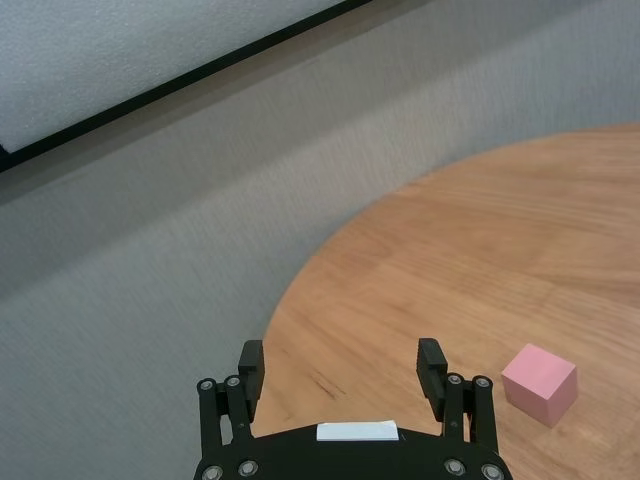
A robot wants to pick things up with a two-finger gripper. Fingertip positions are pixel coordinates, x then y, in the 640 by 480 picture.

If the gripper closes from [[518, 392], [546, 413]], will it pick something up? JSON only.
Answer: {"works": false, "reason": "too_narrow"}

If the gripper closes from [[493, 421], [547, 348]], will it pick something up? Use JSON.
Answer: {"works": true}

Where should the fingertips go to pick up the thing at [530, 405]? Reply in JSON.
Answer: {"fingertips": [[500, 382], [568, 425]]}

